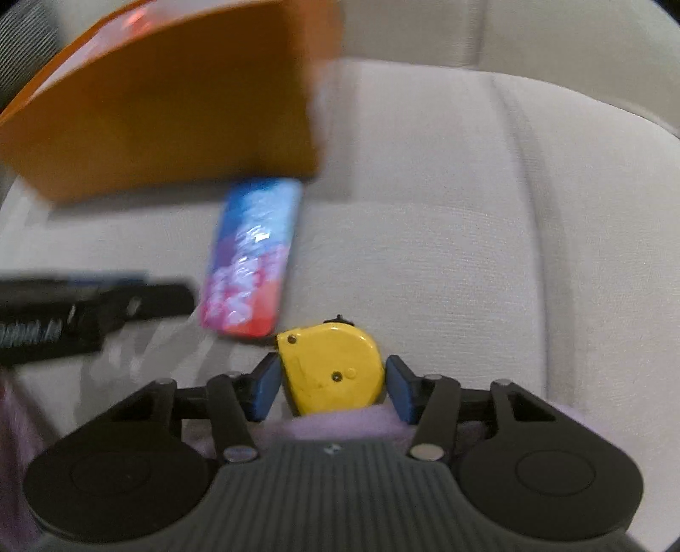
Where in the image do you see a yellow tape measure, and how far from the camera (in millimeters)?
(332, 369), 128 millimeters

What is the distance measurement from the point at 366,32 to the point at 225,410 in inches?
12.33

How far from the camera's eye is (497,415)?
0.224 ft

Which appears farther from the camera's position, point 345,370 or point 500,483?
point 345,370

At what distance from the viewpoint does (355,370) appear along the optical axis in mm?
128

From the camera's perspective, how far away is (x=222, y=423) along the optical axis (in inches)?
2.63

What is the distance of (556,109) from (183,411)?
36.9 cm

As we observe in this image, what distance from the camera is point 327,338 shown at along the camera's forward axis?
0.429 ft

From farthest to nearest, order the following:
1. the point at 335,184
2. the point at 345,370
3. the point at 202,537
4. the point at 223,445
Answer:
the point at 335,184 > the point at 345,370 > the point at 223,445 > the point at 202,537

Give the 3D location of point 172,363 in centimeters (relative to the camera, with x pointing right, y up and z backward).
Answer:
(-11.2, -4.7, -18.0)

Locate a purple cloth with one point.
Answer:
[347,421]

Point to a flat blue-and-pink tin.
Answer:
[251,260]

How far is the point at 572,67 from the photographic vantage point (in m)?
0.19

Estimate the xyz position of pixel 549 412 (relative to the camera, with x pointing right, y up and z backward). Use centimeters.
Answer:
(5.3, -3.2, -6.6)

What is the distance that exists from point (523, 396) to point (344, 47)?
0.32 meters

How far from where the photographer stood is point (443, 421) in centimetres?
7.1

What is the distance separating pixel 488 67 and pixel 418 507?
1.105 feet

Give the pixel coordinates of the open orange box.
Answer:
(170, 106)

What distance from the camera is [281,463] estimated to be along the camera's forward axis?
53 millimetres

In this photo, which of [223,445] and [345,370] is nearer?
[223,445]

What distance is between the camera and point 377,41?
230 millimetres
